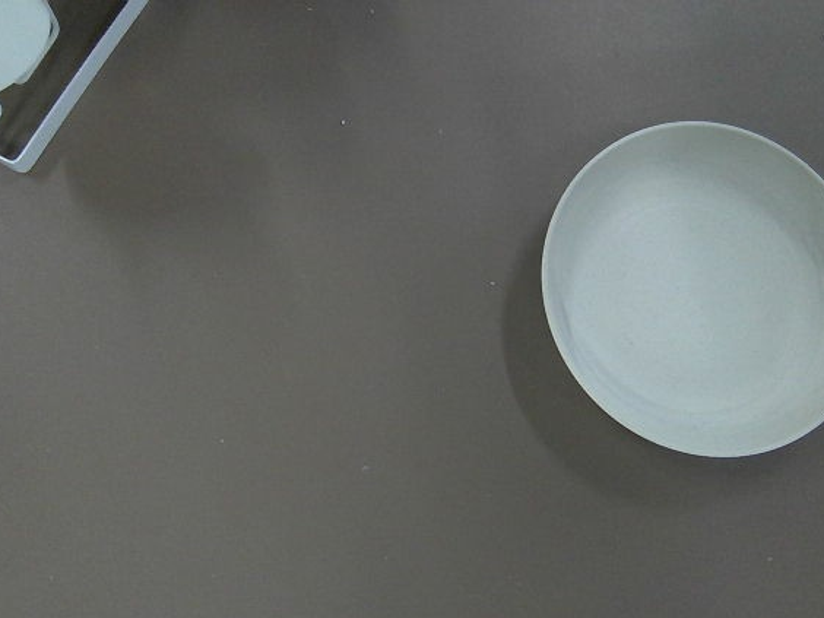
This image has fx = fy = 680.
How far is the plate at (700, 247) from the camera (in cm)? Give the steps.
Physical span ≈ 19.7 cm
Edge pixels: (698, 123), (698, 453)
Span in the image = 453 - 123 = 330 px
Distance = focal length × physical span / span in the image = 680 × 19.7 / 330 = 40.6 cm
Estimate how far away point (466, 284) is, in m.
0.406
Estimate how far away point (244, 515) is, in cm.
37.5
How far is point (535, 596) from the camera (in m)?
0.383
